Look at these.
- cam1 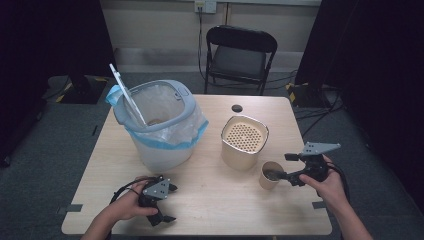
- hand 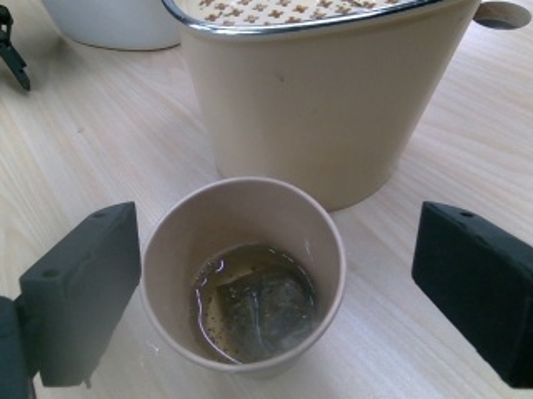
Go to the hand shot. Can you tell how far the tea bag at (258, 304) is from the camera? approximately 166 millimeters
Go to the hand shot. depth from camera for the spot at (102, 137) approximately 288 millimeters
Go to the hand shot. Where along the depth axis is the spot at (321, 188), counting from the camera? approximately 213 millimeters
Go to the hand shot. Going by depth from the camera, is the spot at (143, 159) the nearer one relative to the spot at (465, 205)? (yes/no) no
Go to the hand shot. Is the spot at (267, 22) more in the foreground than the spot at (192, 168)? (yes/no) yes
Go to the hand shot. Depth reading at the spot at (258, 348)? approximately 154 millimeters
